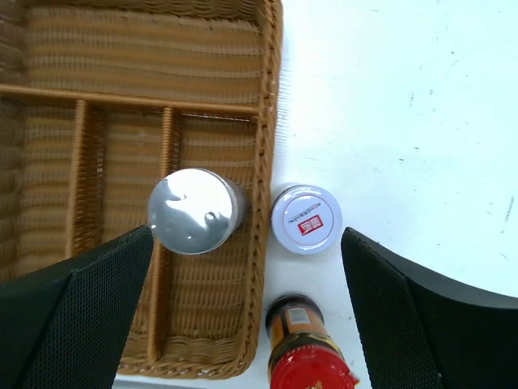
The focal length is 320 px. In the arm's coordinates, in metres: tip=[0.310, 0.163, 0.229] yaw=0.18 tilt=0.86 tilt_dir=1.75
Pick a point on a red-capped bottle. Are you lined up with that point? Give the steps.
Red-capped bottle: at (307, 357)
Where the gripper would land if it went straight down: (253, 211)
Gap right in the picture ≈ 0.043 m
Gap up in the picture ≈ -0.106 m
Picture right, in the arm's axes = (cos(yaw), sin(yaw)) = (cos(0.18), sin(0.18)) = (0.984, 0.179)
Picture up, in the arm's axes = (-sin(yaw), cos(yaw)) = (-0.179, 0.984)
Move = gap right * picture right + gap up * picture up = 0.043 * (0.984, 0.179) + (-0.106) * (-0.179, 0.984) = (0.061, -0.097) m
New position = tip + move = (0.310, 0.163) + (0.061, -0.097) = (0.371, 0.066) m
Length of the move = sqrt(0.061^2 + (-0.097)^2) = 0.115 m
Lined up (within 0.02 m)? 0.115 >= 0.02, so no
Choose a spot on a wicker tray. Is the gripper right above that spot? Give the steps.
Wicker tray: at (271, 121)
Where the gripper would land if it went straight down: (253, 211)
Gap right in the picture ≈ 0.017 m
Gap up in the picture ≈ 0.085 m
Picture right, in the arm's axes = (cos(yaw), sin(yaw)) = (cos(0.18), sin(0.18)) = (0.984, 0.179)
Picture up, in the arm's axes = (-sin(yaw), cos(yaw)) = (-0.179, 0.984)
Move = gap right * picture right + gap up * picture up = 0.017 * (0.984, 0.179) + 0.085 * (-0.179, 0.984) = (0.002, 0.087) m
New position = tip + move = (0.310, 0.163) + (0.002, 0.087) = (0.312, 0.250) m
Length of the move = sqrt(0.002^2 + 0.087^2) = 0.087 m
Lined up (within 0.02 m)? 0.087 >= 0.02, so no
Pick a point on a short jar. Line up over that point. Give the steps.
Short jar: at (305, 218)
Where the gripper would land if it went straight down: (253, 211)
Gap right in the picture ≈ 0.045 m
Gap up in the picture ≈ -0.003 m
Picture right, in the arm's axes = (cos(yaw), sin(yaw)) = (cos(0.18), sin(0.18)) = (0.984, 0.179)
Picture up, in the arm's axes = (-sin(yaw), cos(yaw)) = (-0.179, 0.984)
Move = gap right * picture right + gap up * picture up = 0.045 * (0.984, 0.179) + (-0.003) * (-0.179, 0.984) = (0.045, 0.005) m
New position = tip + move = (0.310, 0.163) + (0.045, 0.005) = (0.355, 0.168) m
Length of the move = sqrt(0.045^2 + 0.005^2) = 0.045 m
Already lined up (within 0.02 m)? 0.045 >= 0.02, so no
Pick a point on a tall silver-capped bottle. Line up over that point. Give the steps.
Tall silver-capped bottle: at (194, 210)
Where the gripper would land if it went straight down: (253, 211)
Gap right in the picture ≈ -0.037 m
Gap up in the picture ≈ 0.007 m
Picture right, in the arm's axes = (cos(yaw), sin(yaw)) = (cos(0.18), sin(0.18)) = (0.984, 0.179)
Picture up, in the arm's axes = (-sin(yaw), cos(yaw)) = (-0.179, 0.984)
Move = gap right * picture right + gap up * picture up = -0.037 * (0.984, 0.179) + 0.007 * (-0.179, 0.984) = (-0.038, 0.000) m
New position = tip + move = (0.310, 0.163) + (-0.038, 0.000) = (0.272, 0.163) m
Length of the move = sqrt((-0.038)^2 + 0.000^2) = 0.038 m
Already lined up (within 0.02 m)? 0.038 >= 0.02, so no
